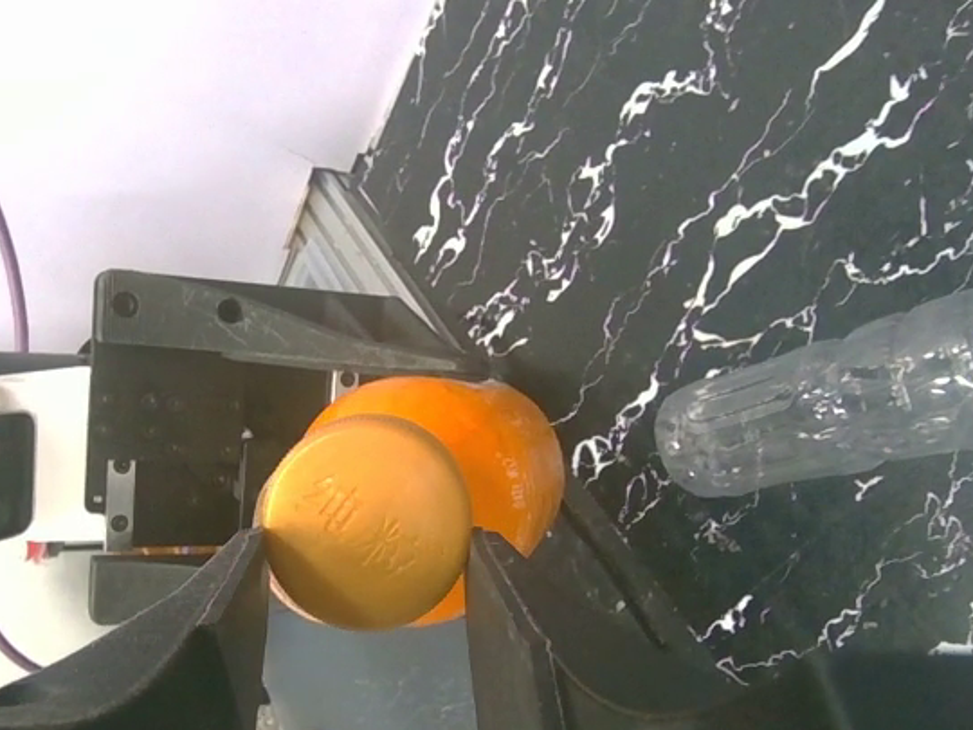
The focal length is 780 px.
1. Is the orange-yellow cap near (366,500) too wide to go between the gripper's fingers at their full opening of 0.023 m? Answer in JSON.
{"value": true}
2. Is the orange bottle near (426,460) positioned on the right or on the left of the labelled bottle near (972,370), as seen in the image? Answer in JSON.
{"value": "left"}
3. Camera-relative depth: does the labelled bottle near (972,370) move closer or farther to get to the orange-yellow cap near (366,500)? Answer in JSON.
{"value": "closer"}
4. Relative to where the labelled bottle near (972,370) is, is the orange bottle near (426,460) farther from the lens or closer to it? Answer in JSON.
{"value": "closer"}
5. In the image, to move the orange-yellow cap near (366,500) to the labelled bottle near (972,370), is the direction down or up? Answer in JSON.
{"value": "up"}
